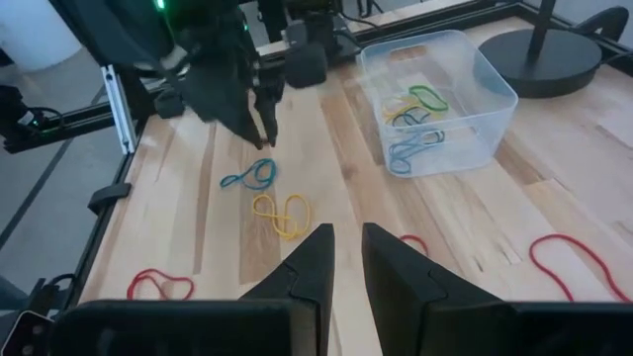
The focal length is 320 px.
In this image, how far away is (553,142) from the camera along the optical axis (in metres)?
0.37

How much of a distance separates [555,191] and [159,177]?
1.639 feet

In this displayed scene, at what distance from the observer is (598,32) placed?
480 mm

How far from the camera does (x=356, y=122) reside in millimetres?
470

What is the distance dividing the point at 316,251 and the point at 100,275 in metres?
0.39

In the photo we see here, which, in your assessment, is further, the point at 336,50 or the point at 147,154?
the point at 336,50

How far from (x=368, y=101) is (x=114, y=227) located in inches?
15.80

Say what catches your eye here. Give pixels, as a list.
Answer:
- clear bin (434, 94)

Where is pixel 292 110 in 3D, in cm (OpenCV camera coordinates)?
(-4.3, -11.5, 52.7)

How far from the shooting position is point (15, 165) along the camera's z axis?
7.219 feet

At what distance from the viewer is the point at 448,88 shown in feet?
1.57

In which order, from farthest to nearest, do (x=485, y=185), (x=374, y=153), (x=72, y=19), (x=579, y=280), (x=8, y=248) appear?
(x=8, y=248)
(x=72, y=19)
(x=374, y=153)
(x=485, y=185)
(x=579, y=280)

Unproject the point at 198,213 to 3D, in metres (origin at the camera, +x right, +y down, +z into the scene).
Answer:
(-0.152, 0.041, 0.408)

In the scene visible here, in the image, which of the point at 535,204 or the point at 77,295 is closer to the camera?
the point at 535,204

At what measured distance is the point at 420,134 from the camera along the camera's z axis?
336mm

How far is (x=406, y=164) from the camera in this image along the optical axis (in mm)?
371

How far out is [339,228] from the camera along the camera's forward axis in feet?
1.15

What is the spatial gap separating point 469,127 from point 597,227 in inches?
5.76
